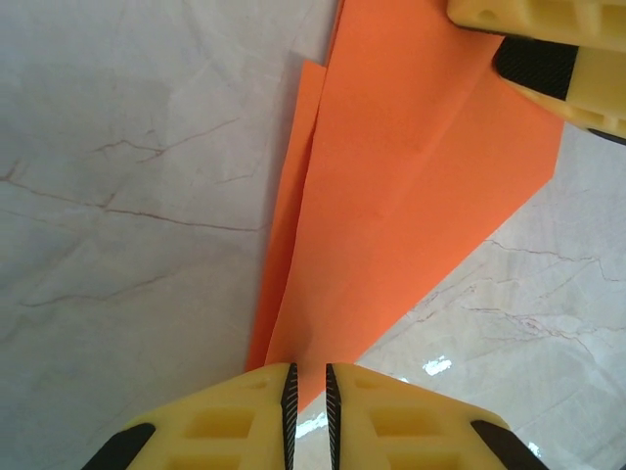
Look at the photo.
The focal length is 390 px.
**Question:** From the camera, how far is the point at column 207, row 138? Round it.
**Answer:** 8 cm.

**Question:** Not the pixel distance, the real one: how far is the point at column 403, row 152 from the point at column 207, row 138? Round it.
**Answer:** 5 cm.

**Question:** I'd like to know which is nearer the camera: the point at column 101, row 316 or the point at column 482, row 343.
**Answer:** The point at column 101, row 316.

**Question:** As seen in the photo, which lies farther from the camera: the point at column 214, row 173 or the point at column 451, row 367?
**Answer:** The point at column 451, row 367.

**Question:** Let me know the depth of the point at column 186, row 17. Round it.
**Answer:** 7 cm.

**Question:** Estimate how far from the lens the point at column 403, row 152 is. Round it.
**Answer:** 10 cm.

